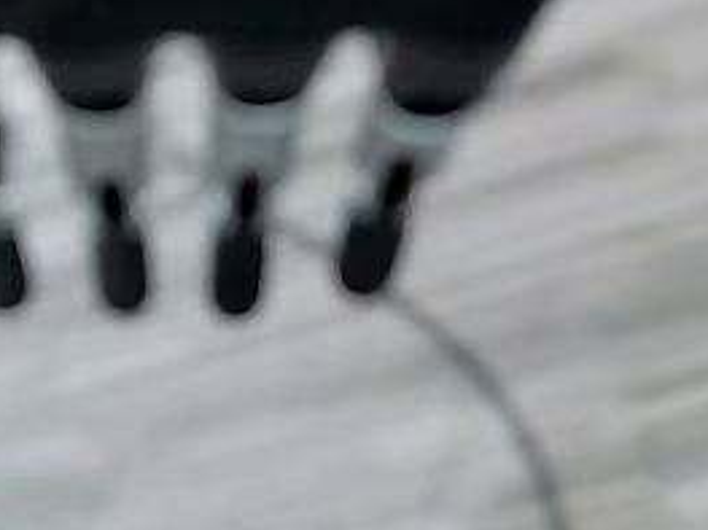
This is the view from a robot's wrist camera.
Which sits in front relative to the camera, the spot at pixel 572,20 or the spot at pixel 388,12?
(A) the spot at pixel 572,20
(B) the spot at pixel 388,12
Answer:
B
Is the spot at pixel 111,291 less than 0.2 metres out from the lens?
(A) Yes
(B) No
Answer:
A
Now find how far the spot at pixel 111,291 is from the spot at pixel 332,219.
(A) 1.125 metres
(B) 0.525 metres
Answer:
B
Checking: how far is the spot at pixel 388,12 from the spot at pixel 593,297?
(A) 0.555 metres
(B) 0.934 metres
(C) 1.572 metres
Answer:
A
For this image, determine the depth of the spot at pixel 17,509.
(A) 0.570 metres
(B) 0.872 metres
(C) 0.373 metres
Answer:
A
